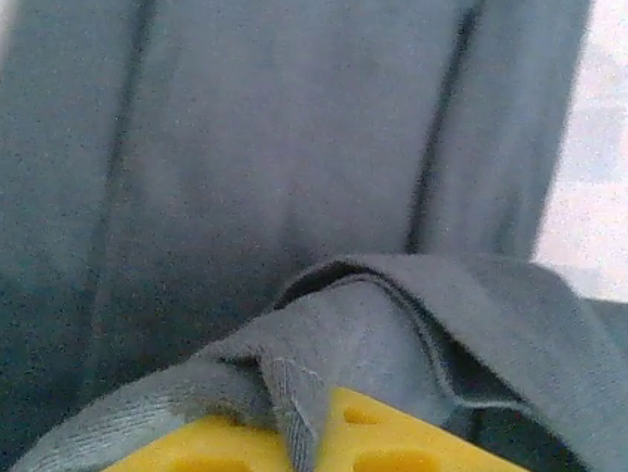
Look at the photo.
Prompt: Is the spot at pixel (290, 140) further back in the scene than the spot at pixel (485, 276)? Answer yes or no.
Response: yes

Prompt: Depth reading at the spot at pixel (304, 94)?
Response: roughly 18.2 centimeters

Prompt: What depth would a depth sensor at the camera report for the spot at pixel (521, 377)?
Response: roughly 11.0 centimeters

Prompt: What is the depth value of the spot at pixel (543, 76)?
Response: roughly 27.3 centimeters

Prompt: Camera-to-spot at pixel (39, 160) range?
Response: roughly 12.7 centimeters

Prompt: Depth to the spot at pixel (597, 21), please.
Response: roughly 33.9 centimeters

